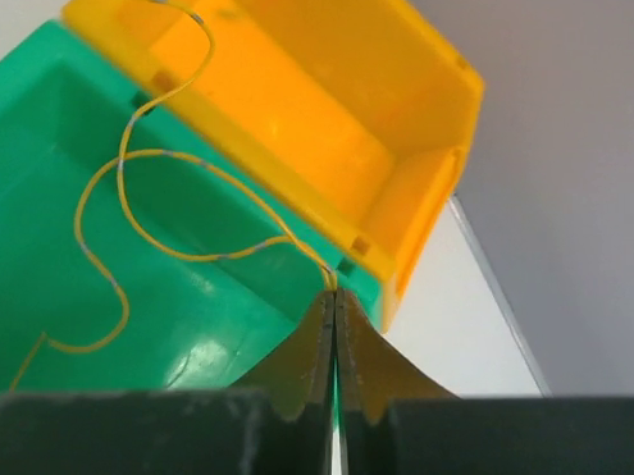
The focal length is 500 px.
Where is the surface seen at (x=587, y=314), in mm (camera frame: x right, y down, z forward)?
(195, 56, 350)

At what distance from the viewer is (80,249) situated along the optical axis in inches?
8.21

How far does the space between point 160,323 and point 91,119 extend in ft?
0.30

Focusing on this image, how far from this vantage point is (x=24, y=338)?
0.19 m

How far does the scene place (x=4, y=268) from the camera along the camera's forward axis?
19.2 cm

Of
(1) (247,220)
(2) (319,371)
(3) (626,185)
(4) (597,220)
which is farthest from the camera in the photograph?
(4) (597,220)

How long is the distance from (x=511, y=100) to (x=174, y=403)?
0.34 metres

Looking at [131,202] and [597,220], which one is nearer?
[131,202]

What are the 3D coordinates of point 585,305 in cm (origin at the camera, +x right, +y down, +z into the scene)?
(19.3, 4.9, 34.8)

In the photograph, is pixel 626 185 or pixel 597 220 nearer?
pixel 626 185

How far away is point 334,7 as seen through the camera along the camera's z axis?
0.819 feet

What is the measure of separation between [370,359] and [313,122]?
0.20 m

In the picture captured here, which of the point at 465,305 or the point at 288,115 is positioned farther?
the point at 465,305

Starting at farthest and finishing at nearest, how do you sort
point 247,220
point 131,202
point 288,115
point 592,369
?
point 592,369, point 288,115, point 131,202, point 247,220

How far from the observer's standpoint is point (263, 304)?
238 mm

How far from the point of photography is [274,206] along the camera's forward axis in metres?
0.18

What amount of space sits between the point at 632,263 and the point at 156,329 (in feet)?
0.94

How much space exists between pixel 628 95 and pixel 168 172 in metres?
0.25

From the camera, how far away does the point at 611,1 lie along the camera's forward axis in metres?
0.26

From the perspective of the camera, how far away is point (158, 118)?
0.539 feet

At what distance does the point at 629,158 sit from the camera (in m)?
0.28

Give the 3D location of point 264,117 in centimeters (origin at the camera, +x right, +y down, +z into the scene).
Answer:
(-2.7, -6.3, 26.3)

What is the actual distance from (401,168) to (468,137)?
0.04m
